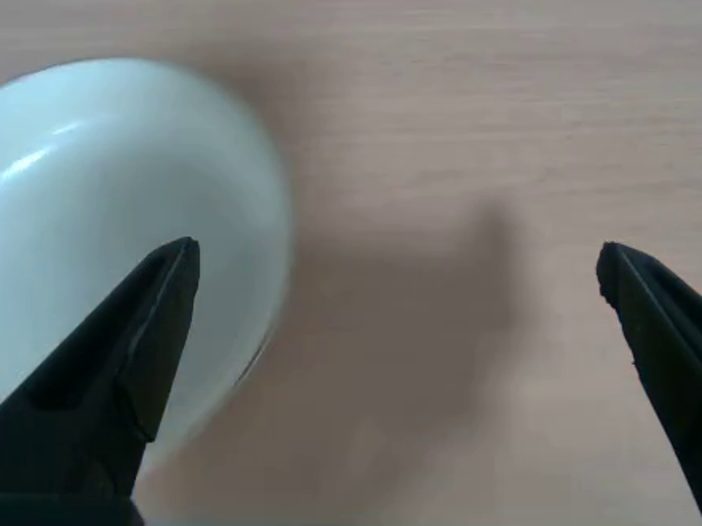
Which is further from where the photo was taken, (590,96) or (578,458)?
(590,96)

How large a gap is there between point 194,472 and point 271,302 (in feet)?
0.179

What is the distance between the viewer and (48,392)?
0.077 metres

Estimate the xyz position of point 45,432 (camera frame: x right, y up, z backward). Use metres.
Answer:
(-0.040, -0.022, -0.070)

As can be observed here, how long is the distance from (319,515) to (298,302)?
0.207 feet

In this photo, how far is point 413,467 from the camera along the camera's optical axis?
5.84 inches

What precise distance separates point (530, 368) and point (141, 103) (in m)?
0.157

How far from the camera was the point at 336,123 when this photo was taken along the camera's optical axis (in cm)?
19.6

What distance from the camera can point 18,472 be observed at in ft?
0.212

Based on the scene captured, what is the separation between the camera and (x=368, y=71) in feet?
0.675

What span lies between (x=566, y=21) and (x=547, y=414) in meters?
0.156

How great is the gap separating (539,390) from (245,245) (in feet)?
0.342

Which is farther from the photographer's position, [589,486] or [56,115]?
[56,115]

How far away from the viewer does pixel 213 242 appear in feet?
0.590

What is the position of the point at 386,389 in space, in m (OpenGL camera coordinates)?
(0.011, -0.038, -0.158)

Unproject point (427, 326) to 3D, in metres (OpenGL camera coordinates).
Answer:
(0.024, -0.020, -0.164)

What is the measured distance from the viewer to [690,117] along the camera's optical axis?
188 mm

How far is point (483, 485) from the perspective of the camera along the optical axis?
0.145 meters

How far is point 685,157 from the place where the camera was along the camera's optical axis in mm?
182

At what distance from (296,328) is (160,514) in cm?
6.5

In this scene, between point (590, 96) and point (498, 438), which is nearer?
point (498, 438)
